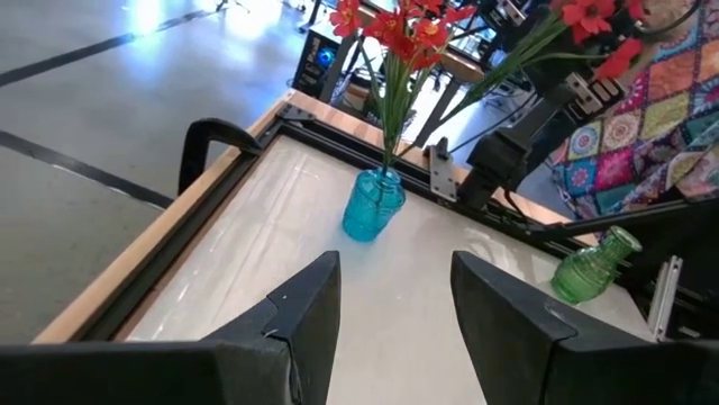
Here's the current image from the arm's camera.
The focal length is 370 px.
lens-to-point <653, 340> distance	0.61 m
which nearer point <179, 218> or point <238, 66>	point <179, 218>
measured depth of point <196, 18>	2.98 m
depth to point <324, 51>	2.35 m
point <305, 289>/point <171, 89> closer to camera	point <305, 289>
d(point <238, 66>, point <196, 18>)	0.76 m
